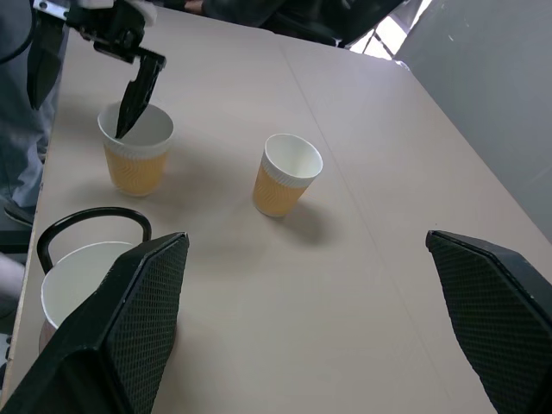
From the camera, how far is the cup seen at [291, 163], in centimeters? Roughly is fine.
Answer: approximately 43 cm
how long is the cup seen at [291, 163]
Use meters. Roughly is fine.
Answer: approximately 0.10 m
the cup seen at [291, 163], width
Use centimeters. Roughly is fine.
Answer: approximately 6 cm
